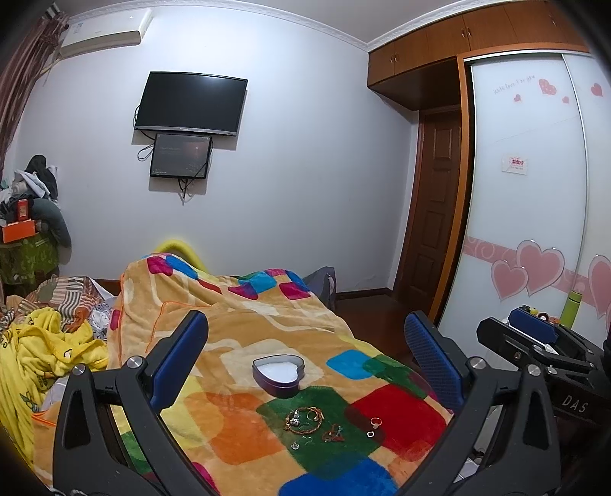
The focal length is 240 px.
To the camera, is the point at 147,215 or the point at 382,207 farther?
the point at 382,207

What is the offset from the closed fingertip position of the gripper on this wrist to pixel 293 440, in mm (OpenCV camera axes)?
(-19, 247, 123)

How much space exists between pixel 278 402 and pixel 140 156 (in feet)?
5.29

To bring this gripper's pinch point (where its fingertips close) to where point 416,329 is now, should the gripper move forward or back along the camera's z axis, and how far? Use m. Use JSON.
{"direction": "back", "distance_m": 0.031}

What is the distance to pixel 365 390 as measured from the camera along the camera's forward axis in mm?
365

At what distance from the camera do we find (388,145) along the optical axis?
6.524 ft

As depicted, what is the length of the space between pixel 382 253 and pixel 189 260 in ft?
5.77

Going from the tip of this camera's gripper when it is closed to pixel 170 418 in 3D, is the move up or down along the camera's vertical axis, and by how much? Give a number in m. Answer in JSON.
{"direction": "down", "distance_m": 0.209}

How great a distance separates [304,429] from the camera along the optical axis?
11.01 inches

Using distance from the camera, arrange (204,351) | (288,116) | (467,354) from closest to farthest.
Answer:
(204,351) < (467,354) < (288,116)

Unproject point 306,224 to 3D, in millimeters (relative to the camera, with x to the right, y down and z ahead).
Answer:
(-3, -167, 1835)

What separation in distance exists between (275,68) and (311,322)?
1744mm

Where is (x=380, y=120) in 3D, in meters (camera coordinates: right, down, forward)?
(0.694, -1.167, 1.891)

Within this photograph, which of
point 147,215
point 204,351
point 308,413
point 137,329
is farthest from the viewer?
point 147,215

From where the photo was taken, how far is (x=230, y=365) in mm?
412

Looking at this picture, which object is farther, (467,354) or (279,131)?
(279,131)

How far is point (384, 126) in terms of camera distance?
6.313 ft

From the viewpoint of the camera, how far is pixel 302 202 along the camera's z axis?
69.96 inches

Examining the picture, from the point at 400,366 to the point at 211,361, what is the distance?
0.42m

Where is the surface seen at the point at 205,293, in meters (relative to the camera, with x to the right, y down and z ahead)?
(-0.339, 0.160, 0.726)

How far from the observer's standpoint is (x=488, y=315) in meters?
0.90

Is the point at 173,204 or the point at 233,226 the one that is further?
the point at 233,226

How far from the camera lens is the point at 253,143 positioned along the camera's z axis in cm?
150.9

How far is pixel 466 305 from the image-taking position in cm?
104.6

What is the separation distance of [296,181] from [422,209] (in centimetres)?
122.8

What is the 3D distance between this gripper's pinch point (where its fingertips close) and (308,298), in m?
0.84

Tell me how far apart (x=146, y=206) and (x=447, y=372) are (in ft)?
5.57
